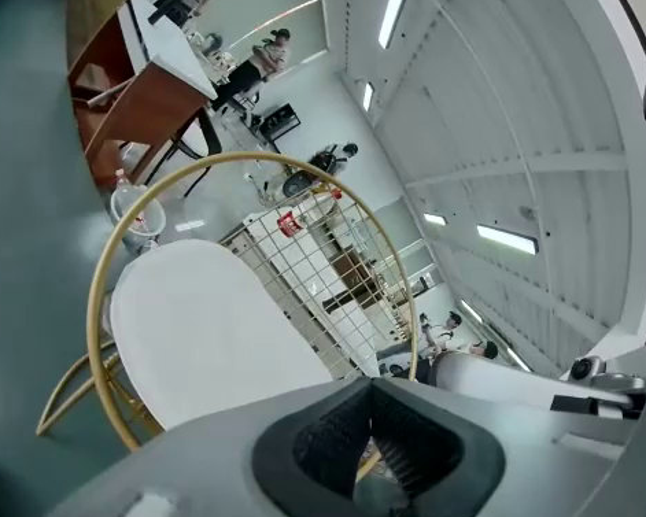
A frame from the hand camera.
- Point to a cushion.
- (x=206, y=336)
